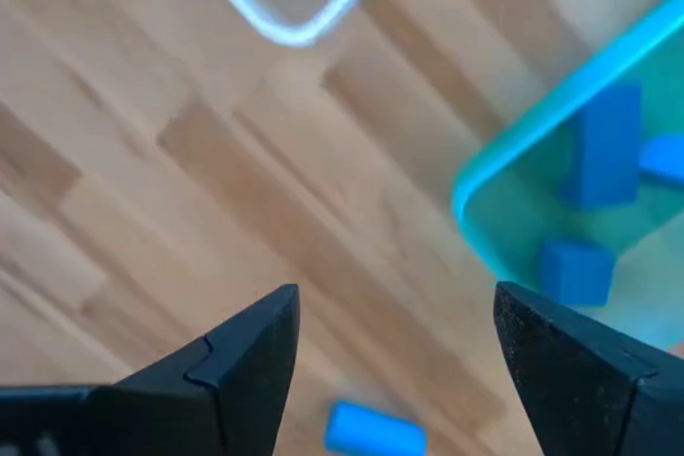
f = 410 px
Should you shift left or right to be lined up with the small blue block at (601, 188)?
Right, no doubt.
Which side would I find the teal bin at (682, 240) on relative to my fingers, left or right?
It's right for the teal bin.
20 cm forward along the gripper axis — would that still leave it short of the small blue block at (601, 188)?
Nope
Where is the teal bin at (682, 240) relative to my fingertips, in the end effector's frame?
It's 19.0 cm right, 4.0 cm down and 14.0 cm forward in the gripper's frame.
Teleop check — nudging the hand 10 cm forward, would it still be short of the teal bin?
Yep
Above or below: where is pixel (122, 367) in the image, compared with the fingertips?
Pixel (122, 367) appears below the fingertips in the image.
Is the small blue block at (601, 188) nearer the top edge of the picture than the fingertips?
Yep.
